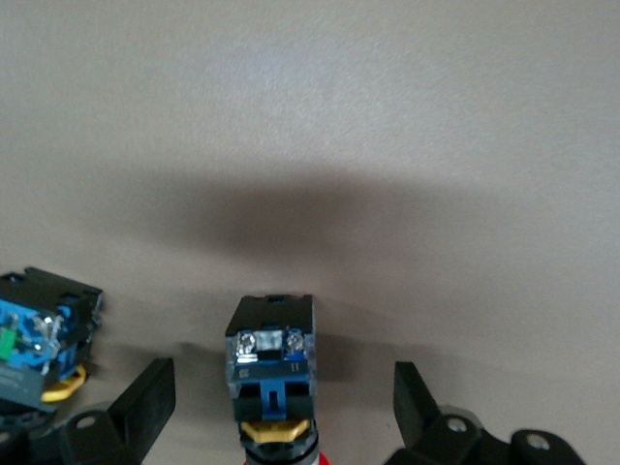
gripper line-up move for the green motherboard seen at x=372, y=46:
Not in this picture.
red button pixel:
x=272, y=360
